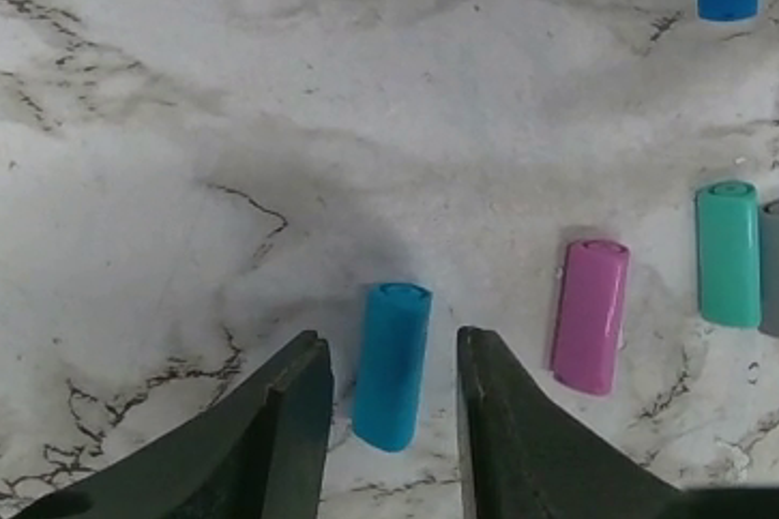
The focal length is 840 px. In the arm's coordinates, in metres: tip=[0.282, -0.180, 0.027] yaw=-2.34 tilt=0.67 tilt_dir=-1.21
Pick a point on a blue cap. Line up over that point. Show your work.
Blue cap: at (722, 5)
Spot straight below the gripper: (377, 328)
Offset right in the image ≈ 0.060 m
Offset up in the image ≈ 0.057 m
Image right, in the arm's axes = (cos(yaw), sin(yaw)) = (cos(-2.34), sin(-2.34)) = (-0.696, -0.718)
Image up, in the arm's axes = (-sin(yaw), cos(yaw)) = (0.718, -0.696)
Move = offset right × image right + offset up × image up = 0.060 × (-0.696, -0.718) + 0.057 × (0.718, -0.696) = (-0.001, -0.083) m
Target = tip + move = (0.282, -0.180) + (-0.001, -0.083) = (0.281, -0.263) m
Distance to move = √((-0.001)² + (-0.083)²) = 0.083 m
Lined up to begin with (within 0.02 m)? 0.083 ≥ 0.02, so no
